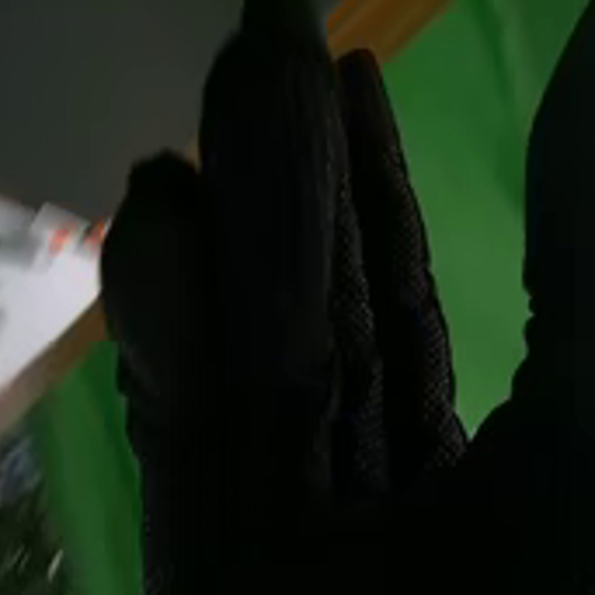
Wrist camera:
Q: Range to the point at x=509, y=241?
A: 45.5 in
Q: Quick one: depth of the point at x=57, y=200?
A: 10.8 in
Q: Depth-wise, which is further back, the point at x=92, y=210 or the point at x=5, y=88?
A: the point at x=92, y=210
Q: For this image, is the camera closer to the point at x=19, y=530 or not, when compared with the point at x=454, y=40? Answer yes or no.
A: no
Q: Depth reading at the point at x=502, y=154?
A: 45.1 in
